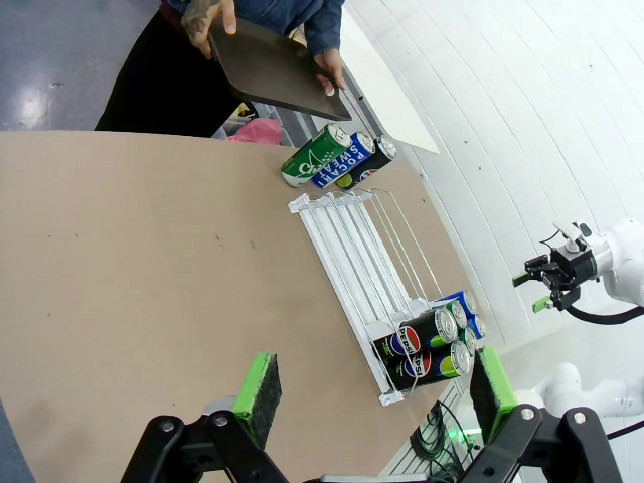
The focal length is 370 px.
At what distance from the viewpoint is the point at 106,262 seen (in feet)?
1.137

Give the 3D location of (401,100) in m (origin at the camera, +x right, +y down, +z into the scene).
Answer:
(0.373, -0.674, 1.572)

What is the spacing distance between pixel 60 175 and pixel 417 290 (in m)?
0.732

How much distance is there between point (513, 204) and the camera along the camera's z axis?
1746 mm

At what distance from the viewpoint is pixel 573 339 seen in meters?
1.610

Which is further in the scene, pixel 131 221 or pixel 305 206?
pixel 305 206

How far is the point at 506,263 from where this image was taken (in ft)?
5.993

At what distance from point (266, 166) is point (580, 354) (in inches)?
76.20

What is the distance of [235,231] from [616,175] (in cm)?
183.0

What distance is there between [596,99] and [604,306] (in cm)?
106.9

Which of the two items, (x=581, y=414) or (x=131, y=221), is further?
(x=131, y=221)

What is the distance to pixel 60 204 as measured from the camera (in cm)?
32.7

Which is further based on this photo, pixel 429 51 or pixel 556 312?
pixel 429 51

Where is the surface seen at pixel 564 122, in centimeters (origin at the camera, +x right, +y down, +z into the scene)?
(123.6, -62.9, 149.6)

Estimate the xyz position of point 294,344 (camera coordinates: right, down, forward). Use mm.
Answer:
(-38, 137, 493)

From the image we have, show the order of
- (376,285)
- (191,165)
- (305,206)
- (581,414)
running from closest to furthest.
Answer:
(581,414) < (191,165) < (305,206) < (376,285)

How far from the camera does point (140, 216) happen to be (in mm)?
400

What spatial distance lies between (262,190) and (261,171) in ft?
0.129

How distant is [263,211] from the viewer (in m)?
0.563

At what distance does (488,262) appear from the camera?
188.7 cm

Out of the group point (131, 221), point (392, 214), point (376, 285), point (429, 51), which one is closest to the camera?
point (131, 221)

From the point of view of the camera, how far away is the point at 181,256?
1.388ft

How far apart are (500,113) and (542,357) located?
53.97 inches
